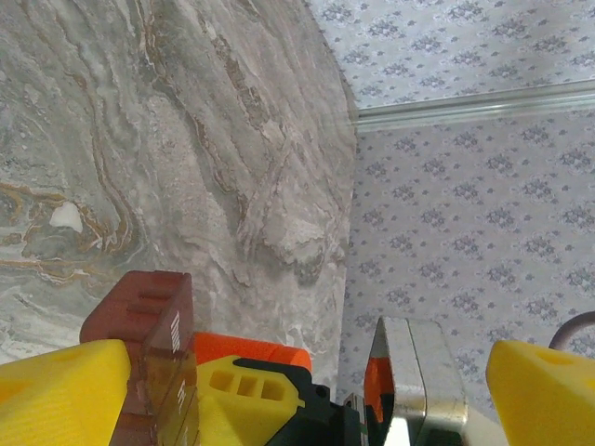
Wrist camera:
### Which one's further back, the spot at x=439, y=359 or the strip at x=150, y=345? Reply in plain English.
The spot at x=439, y=359 lies farther out.

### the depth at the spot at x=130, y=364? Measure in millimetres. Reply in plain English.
Close to 95 millimeters.

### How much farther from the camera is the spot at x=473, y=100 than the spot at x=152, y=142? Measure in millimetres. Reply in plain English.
Roughly 487 millimeters farther from the camera.

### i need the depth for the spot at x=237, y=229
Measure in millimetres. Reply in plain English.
The camera is 404 millimeters from the spot at x=237, y=229.

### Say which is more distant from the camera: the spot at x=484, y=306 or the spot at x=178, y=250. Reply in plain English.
the spot at x=484, y=306

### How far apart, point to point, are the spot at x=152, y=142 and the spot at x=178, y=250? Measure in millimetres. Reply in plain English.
Estimated: 95 millimeters.

